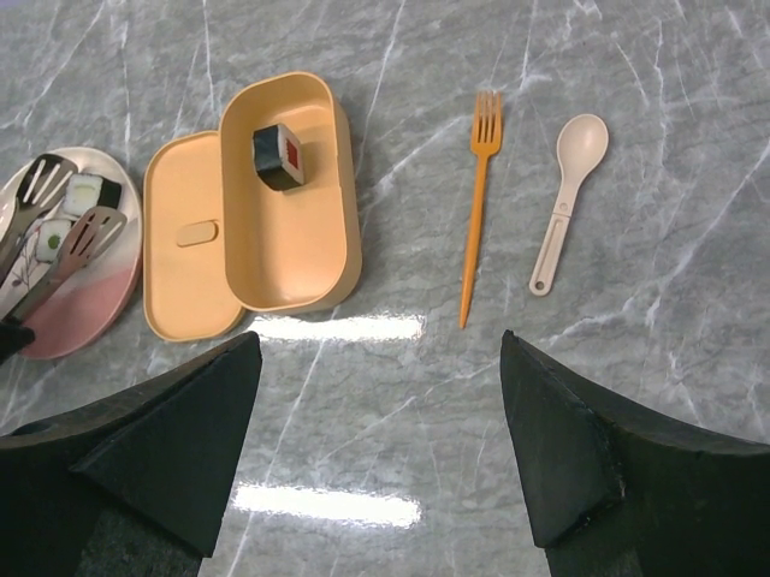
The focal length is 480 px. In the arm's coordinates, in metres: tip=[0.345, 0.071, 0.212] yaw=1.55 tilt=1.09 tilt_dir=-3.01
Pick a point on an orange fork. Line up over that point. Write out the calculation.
Orange fork: pixel (487, 117)
Going straight down, the gripper lands at: (471, 364)
Error right in the image ≈ 0.019 m
Error up in the image ≈ 0.188 m
Image right, in the arm's axes = (cos(yaw), sin(yaw)) = (cos(1.55), sin(1.55)) = (0.021, 1.000)
Image up, in the arm's axes = (-sin(yaw), cos(yaw)) = (-1.000, 0.021)
Move = error right × image right + error up × image up = 0.019 × (0.021, 1.000) + 0.188 × (-1.000, 0.021) = (-0.188, 0.023) m
Target = tip + move = (0.345, 0.071) + (-0.188, 0.023) = (0.157, 0.094) m
Distance to move = √((-0.188)² + 0.023²) = 0.189 m
Lined up before the move (within 0.02 m)? 0.189 ≥ 0.02, so no
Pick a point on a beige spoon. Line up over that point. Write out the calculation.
Beige spoon: pixel (584, 138)
Going straight down, the gripper lands at: (471, 364)
Error right in the image ≈ 0.087 m
Error up in the image ≈ 0.157 m
Image right, in the arm's axes = (cos(yaw), sin(yaw)) = (cos(1.55), sin(1.55)) = (0.021, 1.000)
Image up, in the arm's axes = (-sin(yaw), cos(yaw)) = (-1.000, 0.021)
Move = error right × image right + error up × image up = 0.087 × (0.021, 1.000) + 0.157 × (-1.000, 0.021) = (-0.155, 0.090) m
Target = tip + move = (0.345, 0.071) + (-0.155, 0.090) = (0.190, 0.161) m
Distance to move = √((-0.155)² + 0.090²) = 0.179 m
Lined up before the move (within 0.02 m)? 0.179 ≥ 0.02, so no
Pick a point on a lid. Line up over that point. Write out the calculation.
Lid: pixel (190, 303)
Going straight down, the gripper lands at: (471, 364)
Error right in the image ≈ -0.237 m
Error up in the image ≈ 0.053 m
Image right, in the arm's axes = (cos(yaw), sin(yaw)) = (cos(1.55), sin(1.55)) = (0.021, 1.000)
Image up, in the arm's axes = (-sin(yaw), cos(yaw)) = (-1.000, 0.021)
Move = error right × image right + error up × image up = -0.237 × (0.021, 1.000) + 0.053 × (-1.000, 0.021) = (-0.058, -0.236) m
Target = tip + move = (0.345, 0.071) + (-0.058, -0.236) = (0.287, -0.165) m
Distance to move = √((-0.058)² + (-0.236)²) = 0.243 m
Lined up before the move (within 0.02 m)? 0.243 ≥ 0.02, so no
